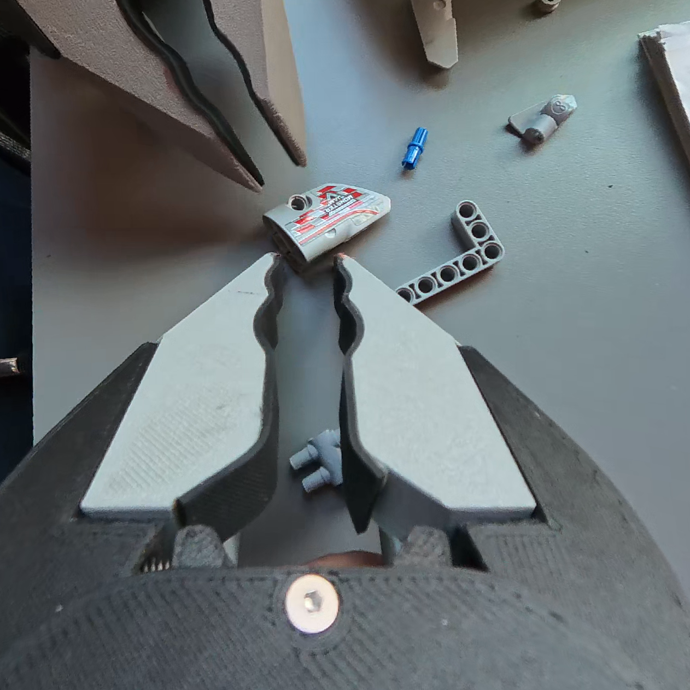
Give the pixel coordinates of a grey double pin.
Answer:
(332, 462)

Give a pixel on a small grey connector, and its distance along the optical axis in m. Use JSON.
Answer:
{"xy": [543, 114], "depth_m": 0.151}

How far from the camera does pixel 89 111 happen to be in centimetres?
16.2

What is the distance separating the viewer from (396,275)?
0.504 feet

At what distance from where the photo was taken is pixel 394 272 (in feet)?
0.504

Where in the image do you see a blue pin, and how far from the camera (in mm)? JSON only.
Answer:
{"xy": [414, 147], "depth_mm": 151}

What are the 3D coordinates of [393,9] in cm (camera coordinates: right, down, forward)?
(1.8, -13.3, 16.0)

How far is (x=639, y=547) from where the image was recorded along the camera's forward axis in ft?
0.217

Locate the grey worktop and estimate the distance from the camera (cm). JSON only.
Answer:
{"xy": [580, 401], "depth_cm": 14.9}

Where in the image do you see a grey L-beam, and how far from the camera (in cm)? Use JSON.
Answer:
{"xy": [461, 259], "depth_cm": 14.4}

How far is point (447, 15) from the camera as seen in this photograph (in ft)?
0.500

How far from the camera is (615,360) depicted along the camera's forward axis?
0.149m

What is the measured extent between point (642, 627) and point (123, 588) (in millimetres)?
61

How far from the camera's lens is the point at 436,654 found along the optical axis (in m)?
0.051

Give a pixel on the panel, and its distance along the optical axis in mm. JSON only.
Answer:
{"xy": [325, 228], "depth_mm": 141}

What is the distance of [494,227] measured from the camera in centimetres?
15.4

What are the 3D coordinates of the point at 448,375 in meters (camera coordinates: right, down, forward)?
(0.020, 0.005, 0.091)

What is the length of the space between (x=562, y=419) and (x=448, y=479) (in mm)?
93
